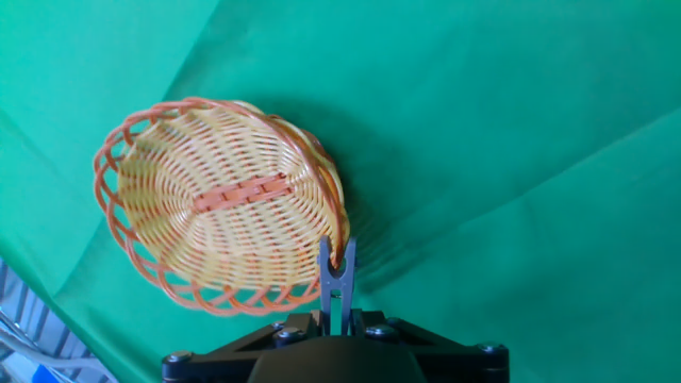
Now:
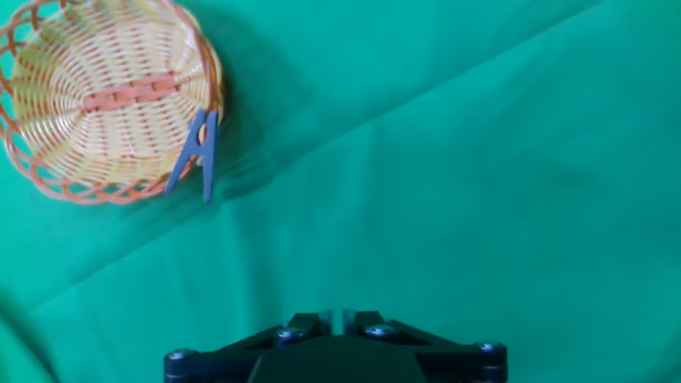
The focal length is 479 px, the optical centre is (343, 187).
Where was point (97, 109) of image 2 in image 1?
[208, 208]
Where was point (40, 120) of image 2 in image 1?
[154, 223]
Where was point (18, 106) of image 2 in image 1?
[131, 215]
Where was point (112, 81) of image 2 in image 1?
[218, 181]
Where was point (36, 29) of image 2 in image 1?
[131, 144]
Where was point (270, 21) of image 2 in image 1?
[383, 108]
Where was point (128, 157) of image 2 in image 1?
[251, 256]
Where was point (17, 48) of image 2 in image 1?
[117, 163]
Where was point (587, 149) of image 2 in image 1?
out of view
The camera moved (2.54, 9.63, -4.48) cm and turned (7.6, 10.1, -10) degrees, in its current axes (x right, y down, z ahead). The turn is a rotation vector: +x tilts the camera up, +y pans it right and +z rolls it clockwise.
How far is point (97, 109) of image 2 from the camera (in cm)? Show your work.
Same point in image 1: (208, 208)
Lens distortion: small
Without the rotation = (208, 208) rotated by (-7.6, -10.1, 10) degrees = (101, 242)
Shift in y = 242 - 109 = 133 px
Pixels from centre = 242 - 187 = 55 px
Depth = (focal length · move down - pixels from centre · move ahead) / shift = (479 · 9.63 - 55 · (-4.48)) / 133 = (4612.77 - (-246.4)) / 133 = 4859.17 / 133 = 36.5 cm
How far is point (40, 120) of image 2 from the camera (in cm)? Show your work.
Same point in image 1: (154, 223)
Lens distortion: small
Without the rotation = (154, 223) rotated by (-7.6, -10.1, 10) degrees = (35, 249)
Shift in y = 249 - 120 = 129 px
Pixels from centre = 249 - 187 = 62 px
Depth = (focal length · move down - pixels from centre · move ahead) / shift = (479 · 9.63 - 62 · (-4.48)) / 129 = (4612.77 - (-277.76)) / 129 = 4890.53 / 129 = 37.9 cm
